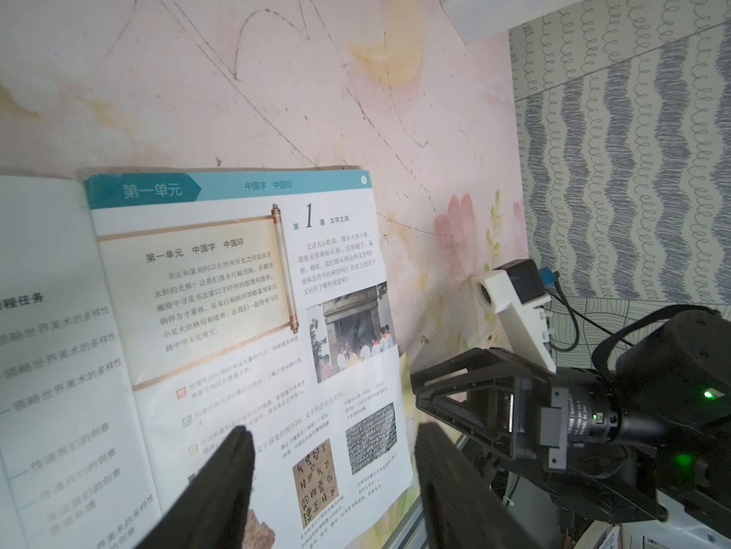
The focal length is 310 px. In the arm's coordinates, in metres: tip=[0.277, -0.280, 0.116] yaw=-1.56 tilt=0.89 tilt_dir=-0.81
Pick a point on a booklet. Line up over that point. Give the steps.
Booklet: at (138, 313)
Where the gripper would land: (218, 380)
Gap right in the image ≈ -0.040 m
Gap up in the image ≈ 0.035 m
Image right, in the arm's axes = (cos(yaw), sin(yaw)) = (cos(-1.56), sin(-1.56)) = (0.011, -1.000)
Image up, in the arm's axes = (-sin(yaw), cos(yaw)) = (1.000, 0.011)
Move = gap right · image right + gap up · image up = -0.040 · (0.011, -1.000) + 0.035 · (1.000, 0.011) = (0.035, 0.040) m
New position = tip + move = (0.277, -0.280) + (0.035, 0.040) = (0.312, -0.240) m
Distance to move = √(0.035² + 0.040²) = 0.053 m
Lined up before the move (within 0.02 m)? 0.053 ≥ 0.02, so no
